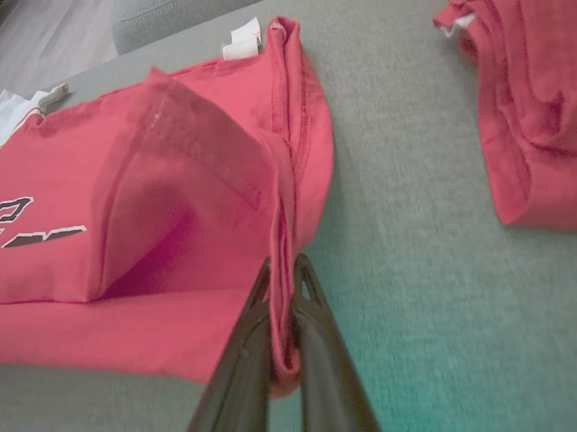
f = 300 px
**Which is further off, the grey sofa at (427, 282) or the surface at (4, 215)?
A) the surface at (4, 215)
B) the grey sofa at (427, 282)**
A

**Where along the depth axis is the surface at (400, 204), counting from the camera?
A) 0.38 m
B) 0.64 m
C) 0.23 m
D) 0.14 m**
D

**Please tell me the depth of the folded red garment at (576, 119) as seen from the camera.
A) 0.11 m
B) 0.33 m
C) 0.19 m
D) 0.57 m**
A

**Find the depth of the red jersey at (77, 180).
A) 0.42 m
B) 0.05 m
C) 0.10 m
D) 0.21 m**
D

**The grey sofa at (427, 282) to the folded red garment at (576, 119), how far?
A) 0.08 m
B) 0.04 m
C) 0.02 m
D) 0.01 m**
A

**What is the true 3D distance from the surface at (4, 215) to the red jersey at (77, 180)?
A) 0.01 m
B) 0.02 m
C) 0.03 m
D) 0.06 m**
D

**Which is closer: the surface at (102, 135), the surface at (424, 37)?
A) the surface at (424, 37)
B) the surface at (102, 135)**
A

